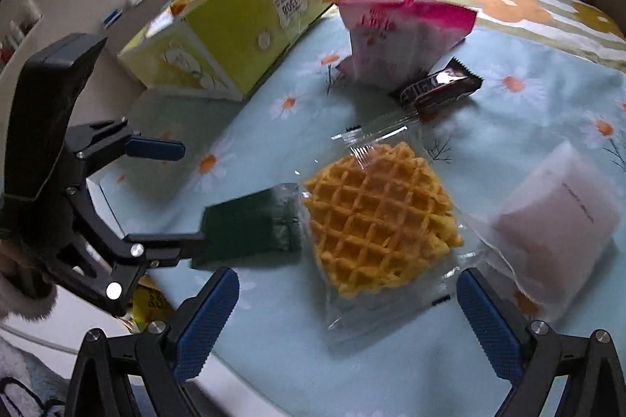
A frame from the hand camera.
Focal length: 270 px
Operator: Edge to edge, how wide is the orange waffle pack at (x=382, y=224) (m)? Tell me briefly.
Robot: Maybe 0.082 m.
Operator: The white packet at (x=557, y=224) and the daisy-print cloth at (x=413, y=391): distance (m)? Tell me briefly.
Robot: Looks like 0.117 m.
Operator: For this image, determine the depth of the white packet at (x=557, y=224). Give it in m. Tell me briefly.
Robot: Roughly 0.105 m.
